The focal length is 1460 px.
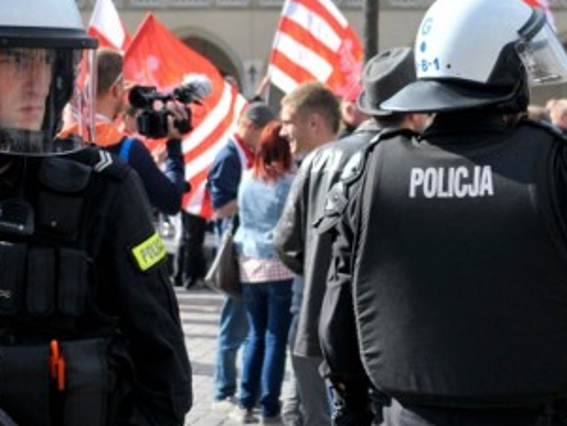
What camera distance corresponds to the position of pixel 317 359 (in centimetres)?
571

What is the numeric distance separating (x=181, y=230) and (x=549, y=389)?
13.5 m

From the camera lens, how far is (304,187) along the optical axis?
576 centimetres

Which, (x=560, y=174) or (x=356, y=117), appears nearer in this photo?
(x=560, y=174)

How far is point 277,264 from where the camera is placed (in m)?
8.22

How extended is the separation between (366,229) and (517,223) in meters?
0.38

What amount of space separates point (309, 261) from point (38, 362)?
2401 mm

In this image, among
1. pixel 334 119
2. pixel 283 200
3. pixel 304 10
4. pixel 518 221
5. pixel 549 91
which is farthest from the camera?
pixel 549 91

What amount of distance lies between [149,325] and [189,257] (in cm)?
1357

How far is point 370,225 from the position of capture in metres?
3.48

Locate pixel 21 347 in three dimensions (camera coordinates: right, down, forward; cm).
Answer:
(-48, 25, 272)

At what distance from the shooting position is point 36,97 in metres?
2.90

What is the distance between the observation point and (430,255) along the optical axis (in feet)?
11.1

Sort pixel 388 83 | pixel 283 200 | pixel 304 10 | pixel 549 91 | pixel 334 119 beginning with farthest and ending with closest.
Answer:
pixel 549 91, pixel 304 10, pixel 283 200, pixel 334 119, pixel 388 83

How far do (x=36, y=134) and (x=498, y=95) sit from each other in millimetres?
1153

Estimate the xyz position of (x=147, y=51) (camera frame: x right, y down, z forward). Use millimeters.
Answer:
(-1277, -1523, 13943)

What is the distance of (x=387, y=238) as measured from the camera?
345 centimetres

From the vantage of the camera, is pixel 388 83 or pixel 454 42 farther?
pixel 388 83

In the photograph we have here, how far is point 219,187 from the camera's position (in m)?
9.65

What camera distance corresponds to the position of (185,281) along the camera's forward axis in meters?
16.6

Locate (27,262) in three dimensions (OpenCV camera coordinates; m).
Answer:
(-0.47, 0.09, 2.71)

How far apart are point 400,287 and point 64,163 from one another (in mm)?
951
